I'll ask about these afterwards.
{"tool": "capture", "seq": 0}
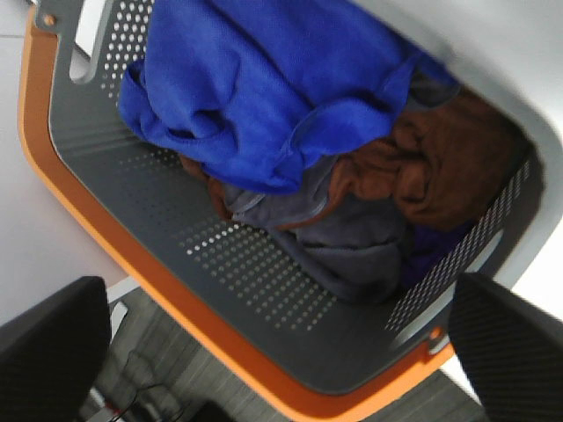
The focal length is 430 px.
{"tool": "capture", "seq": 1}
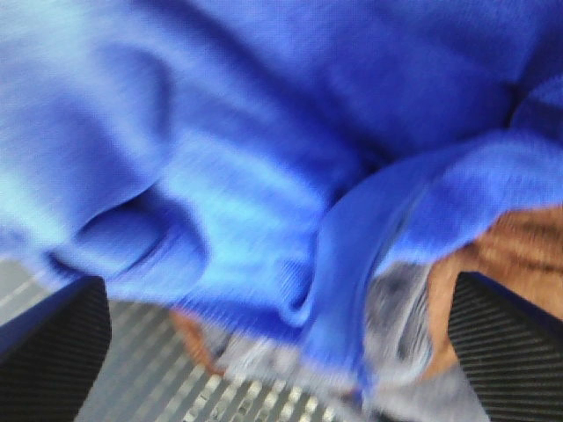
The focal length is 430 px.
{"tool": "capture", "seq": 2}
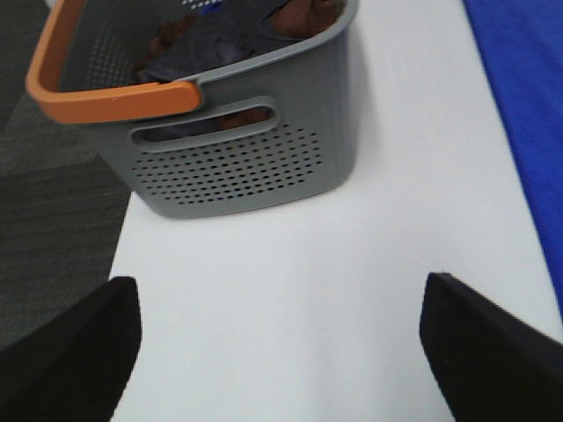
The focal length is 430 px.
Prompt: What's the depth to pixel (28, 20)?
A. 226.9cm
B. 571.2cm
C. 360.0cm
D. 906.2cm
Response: A

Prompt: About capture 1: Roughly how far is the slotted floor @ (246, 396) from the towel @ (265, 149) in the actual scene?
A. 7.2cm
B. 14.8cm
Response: B

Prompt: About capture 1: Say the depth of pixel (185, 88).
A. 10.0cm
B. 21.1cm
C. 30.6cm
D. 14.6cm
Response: D

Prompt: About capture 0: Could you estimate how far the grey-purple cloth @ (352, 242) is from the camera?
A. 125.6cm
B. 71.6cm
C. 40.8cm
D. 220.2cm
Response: C

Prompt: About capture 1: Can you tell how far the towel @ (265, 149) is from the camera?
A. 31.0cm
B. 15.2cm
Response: B

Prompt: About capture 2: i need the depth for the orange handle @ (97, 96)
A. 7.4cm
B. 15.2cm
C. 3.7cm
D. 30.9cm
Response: D

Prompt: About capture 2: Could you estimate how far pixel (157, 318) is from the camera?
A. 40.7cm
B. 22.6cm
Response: A

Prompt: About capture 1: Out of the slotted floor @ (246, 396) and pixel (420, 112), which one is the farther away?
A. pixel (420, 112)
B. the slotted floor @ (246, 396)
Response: B

